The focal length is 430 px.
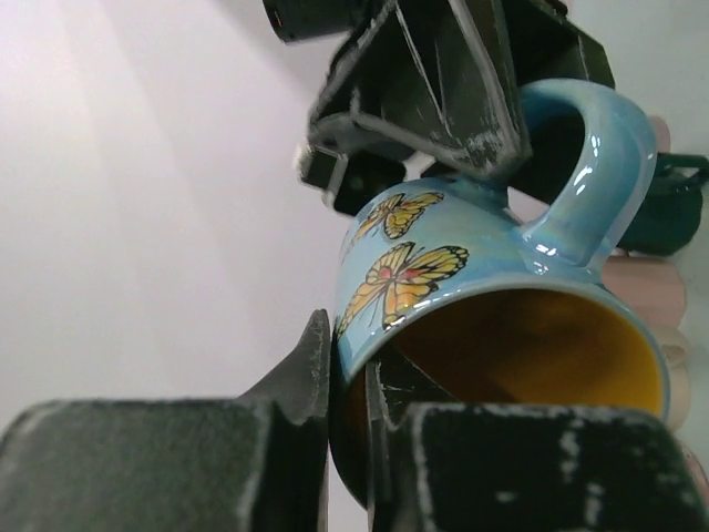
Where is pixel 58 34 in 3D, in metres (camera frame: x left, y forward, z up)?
(0.439, 0.628, 0.343)

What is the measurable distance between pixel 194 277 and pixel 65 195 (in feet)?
0.730

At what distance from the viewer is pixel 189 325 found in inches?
25.47

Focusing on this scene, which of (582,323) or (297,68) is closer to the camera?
(582,323)

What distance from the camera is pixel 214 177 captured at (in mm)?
644

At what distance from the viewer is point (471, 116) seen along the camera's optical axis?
129 millimetres

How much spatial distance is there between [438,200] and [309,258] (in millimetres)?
528

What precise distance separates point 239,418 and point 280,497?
0.010 meters

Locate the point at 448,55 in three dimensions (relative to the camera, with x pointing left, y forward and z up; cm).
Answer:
(-3.0, 14.5, 7.2)

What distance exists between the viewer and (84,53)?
2.069ft

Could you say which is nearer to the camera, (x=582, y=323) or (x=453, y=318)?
(x=582, y=323)

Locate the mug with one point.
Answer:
(487, 299)

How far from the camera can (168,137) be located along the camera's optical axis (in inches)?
25.16

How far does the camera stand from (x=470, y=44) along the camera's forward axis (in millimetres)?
131

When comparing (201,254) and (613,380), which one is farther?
(201,254)

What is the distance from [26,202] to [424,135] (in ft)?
2.309

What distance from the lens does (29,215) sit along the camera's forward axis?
24.80 inches

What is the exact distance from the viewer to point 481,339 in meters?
0.157

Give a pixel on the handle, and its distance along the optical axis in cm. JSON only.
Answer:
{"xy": [587, 166], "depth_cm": 9.9}
